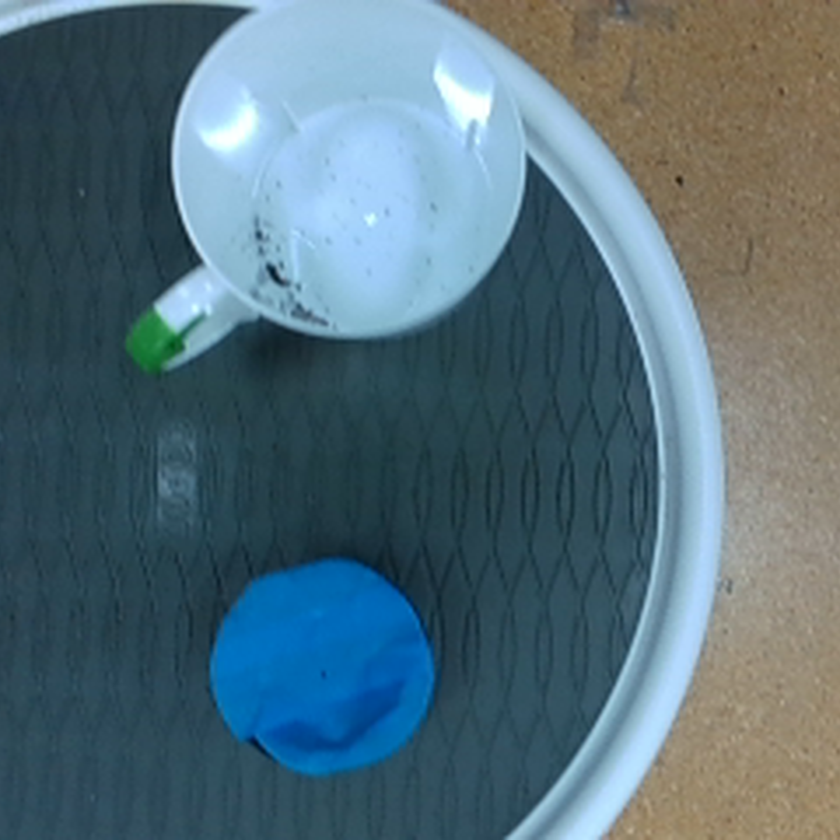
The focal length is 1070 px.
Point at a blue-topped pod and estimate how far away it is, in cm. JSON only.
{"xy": [323, 663], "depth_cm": 26.3}
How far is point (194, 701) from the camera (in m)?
0.301
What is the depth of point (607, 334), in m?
0.300
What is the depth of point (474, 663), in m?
0.301
